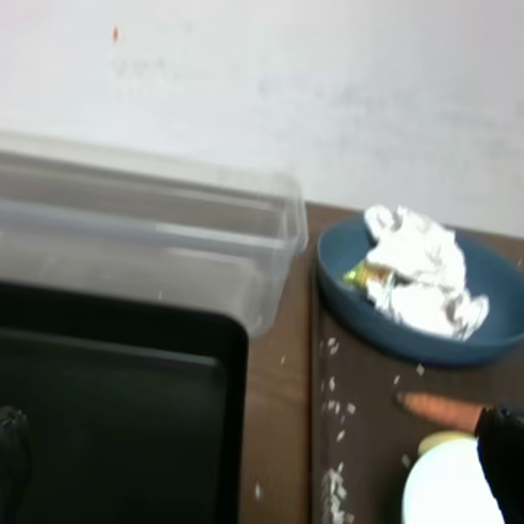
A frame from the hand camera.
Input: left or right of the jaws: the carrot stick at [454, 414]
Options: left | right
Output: right
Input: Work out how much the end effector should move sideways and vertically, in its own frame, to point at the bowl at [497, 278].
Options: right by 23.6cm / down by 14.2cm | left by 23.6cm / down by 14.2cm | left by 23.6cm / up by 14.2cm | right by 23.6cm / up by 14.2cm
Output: right by 23.6cm / down by 14.2cm
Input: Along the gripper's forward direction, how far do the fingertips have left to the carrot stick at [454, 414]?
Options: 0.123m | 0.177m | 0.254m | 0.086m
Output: 0.177m
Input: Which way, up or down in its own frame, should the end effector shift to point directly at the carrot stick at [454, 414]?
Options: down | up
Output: down
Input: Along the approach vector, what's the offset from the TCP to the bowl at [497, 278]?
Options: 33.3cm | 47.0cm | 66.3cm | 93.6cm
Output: 33.3cm
